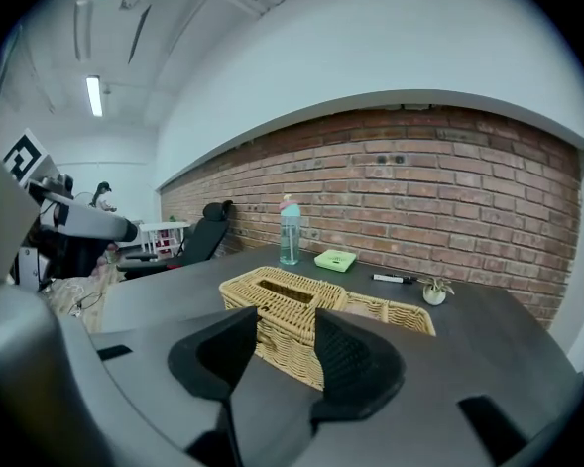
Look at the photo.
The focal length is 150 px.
depth from camera for the point at (x=185, y=204)
Roughly is fine. Tell me briefly.
Around 1816 millimeters.

Depth to the point at (x=206, y=246), please. Roughly is fine. Answer in a sentence.
The point at (x=206, y=246) sits about 911 millimeters away.

Estimate depth: the point at (x=392, y=264). Roughly is fine. Tell me briefly.
Around 561 millimeters.

